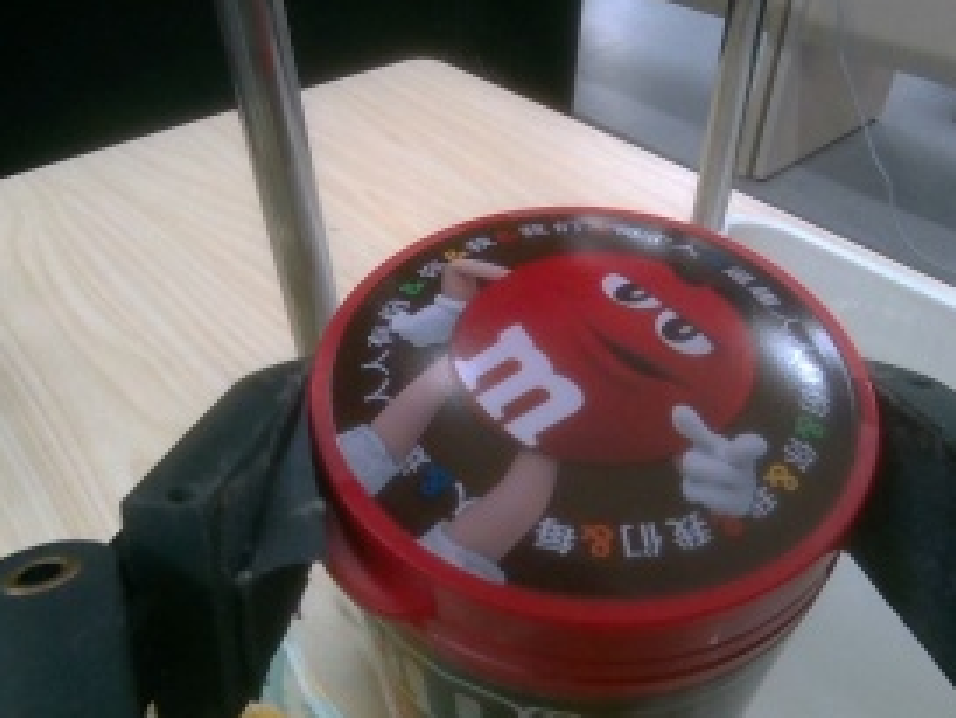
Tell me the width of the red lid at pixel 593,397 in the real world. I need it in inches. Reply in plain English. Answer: The physical width of the red lid at pixel 593,397 comes out to 2.3 inches.
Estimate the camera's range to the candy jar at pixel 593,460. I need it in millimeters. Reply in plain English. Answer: From the lens, the candy jar at pixel 593,460 is about 77 millimeters away.
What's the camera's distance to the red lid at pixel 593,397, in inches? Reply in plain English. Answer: The red lid at pixel 593,397 appears at a camera distance of 3.2 inches.
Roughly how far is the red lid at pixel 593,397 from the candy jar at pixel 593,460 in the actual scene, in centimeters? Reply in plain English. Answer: The 3D distance between the red lid at pixel 593,397 and the candy jar at pixel 593,460 comes to 0.8 centimeters.
